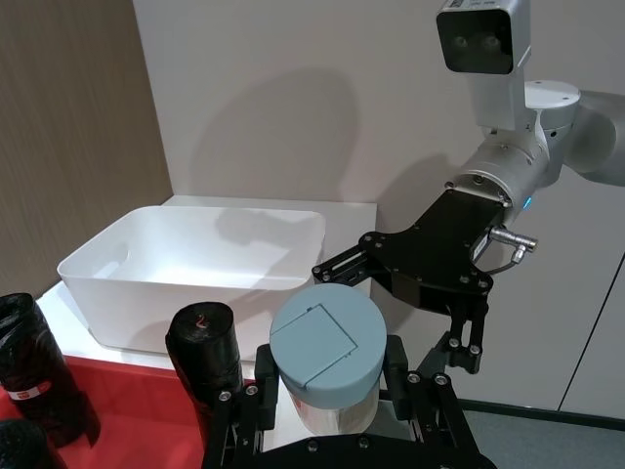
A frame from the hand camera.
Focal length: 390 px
how far past point (250, 323) is point (552, 395), depth-wise
Use millimetres. Answer: 595 mm
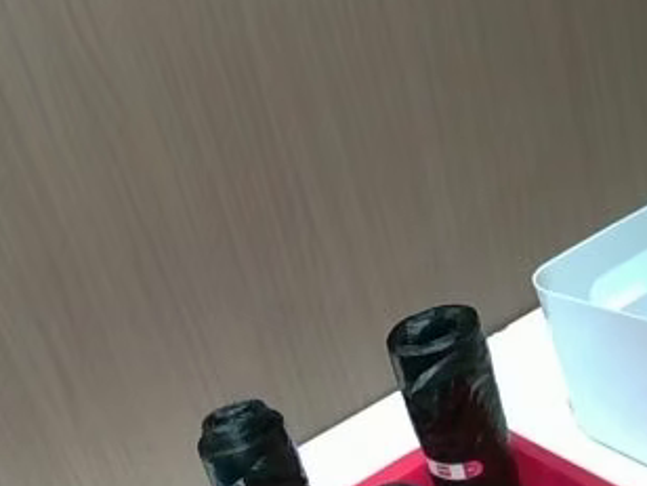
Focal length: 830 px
how far past point (22, 160) is point (393, 257), depth-wise
Use millimetres. Answer: 146 mm
